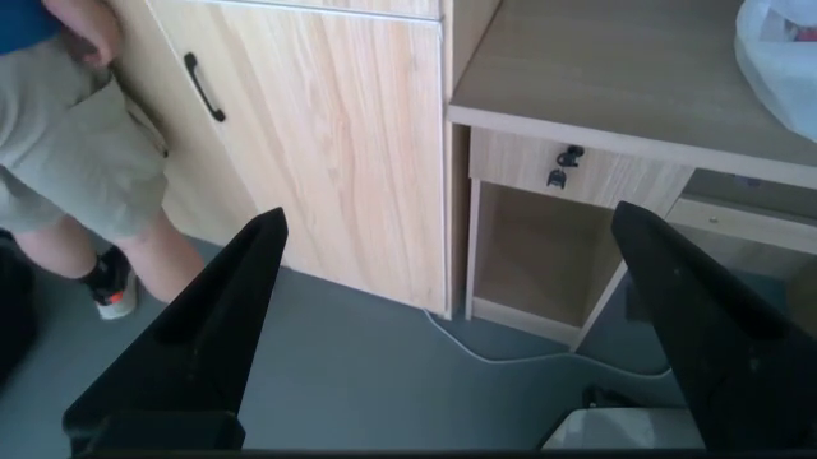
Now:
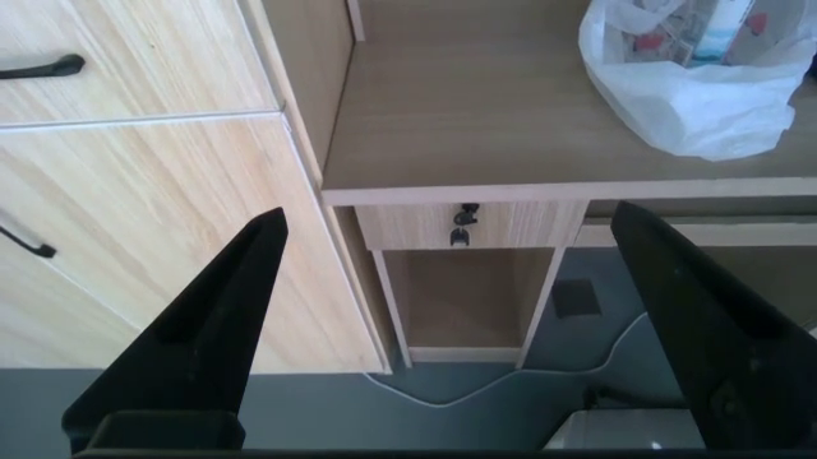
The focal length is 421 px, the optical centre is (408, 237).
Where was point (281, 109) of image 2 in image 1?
[440, 19]
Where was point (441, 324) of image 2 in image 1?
[509, 286]
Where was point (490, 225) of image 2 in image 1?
[589, 175]
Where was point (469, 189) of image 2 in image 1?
[580, 130]
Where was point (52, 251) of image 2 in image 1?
[223, 117]
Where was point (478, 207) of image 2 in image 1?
[583, 152]
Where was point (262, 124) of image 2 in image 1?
[420, 30]
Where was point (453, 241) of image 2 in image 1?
[550, 182]
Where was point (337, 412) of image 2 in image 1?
[393, 337]
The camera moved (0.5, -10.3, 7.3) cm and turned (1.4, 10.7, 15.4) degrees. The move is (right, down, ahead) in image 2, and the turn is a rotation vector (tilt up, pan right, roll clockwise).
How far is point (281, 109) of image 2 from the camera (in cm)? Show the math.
Same point in image 1: (440, 19)
Lens distortion: small
Without the rotation = (440, 19) rotated by (-1.4, -10.7, -15.4) degrees = (304, 38)
Parallax in y = 38 − 109 = -71 px
Pixels from centre = 38 − 237 = -199 px
Depth = (focal length × move down − pixels from centre × move ahead) / parallax = (421 × (-10.3) − (-199) × 7.3) / (-71) = (-4336.3 − (-1452.7)) / (-71) = -2883.6 / (-71) = 40.6 cm
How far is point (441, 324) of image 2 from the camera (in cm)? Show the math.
Same point in image 1: (509, 286)
Lens distortion: small
Without the rotation = (509, 286) rotated by (-1.4, -10.7, -15.4) degrees = (440, 277)
Parallax in y = 277 − 324 = -47 px
Pixels from centre = 277 − 237 = 40 px
Depth = (focal length × move down − pixels from centre × move ahead) / parallax = (421 × (-10.3) − 40 × 7.3) / (-47) = (-4336.3 − 292) / (-47) = -4628.3 / (-47) = 98.5 cm
